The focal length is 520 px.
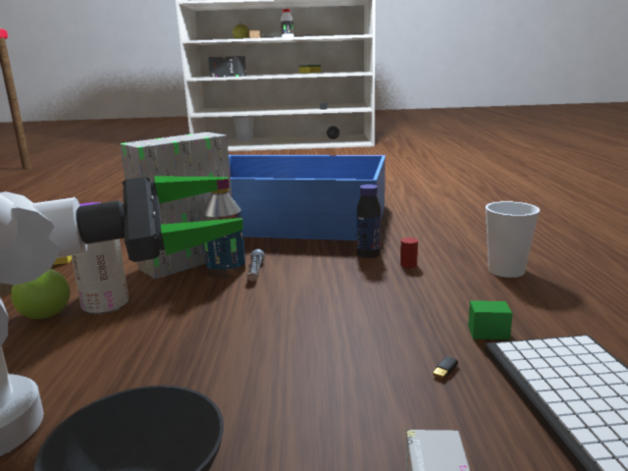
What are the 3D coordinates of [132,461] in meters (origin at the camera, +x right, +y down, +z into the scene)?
(-0.161, 0.201, 0.466)

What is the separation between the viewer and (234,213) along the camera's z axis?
2.760 feet

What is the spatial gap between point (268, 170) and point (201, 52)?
48.31 inches

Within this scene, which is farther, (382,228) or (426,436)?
(382,228)

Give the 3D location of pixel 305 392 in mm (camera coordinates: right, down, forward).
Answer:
(-9, 168, 562)

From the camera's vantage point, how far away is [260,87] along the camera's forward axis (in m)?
2.31

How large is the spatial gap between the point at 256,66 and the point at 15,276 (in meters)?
1.92

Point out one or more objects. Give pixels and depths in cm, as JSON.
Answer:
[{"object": "block", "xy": [490, 320], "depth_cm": 64.3}, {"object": "bottle", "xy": [226, 248], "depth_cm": 84.9}, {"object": "cup", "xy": [509, 236], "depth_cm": 80.4}, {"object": "USB stick", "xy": [445, 367], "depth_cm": 58.3}]

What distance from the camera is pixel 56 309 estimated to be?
0.73 m

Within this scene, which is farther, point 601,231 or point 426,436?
point 601,231

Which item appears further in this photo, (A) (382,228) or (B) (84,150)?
(B) (84,150)

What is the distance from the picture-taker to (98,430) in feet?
1.56

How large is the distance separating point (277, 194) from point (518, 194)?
0.65 meters

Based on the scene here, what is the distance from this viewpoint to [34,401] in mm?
510

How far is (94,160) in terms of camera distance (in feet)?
6.48

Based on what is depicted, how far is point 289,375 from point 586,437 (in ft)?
0.98

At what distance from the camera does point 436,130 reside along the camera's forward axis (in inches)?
96.46

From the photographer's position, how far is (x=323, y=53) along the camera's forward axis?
2.27m
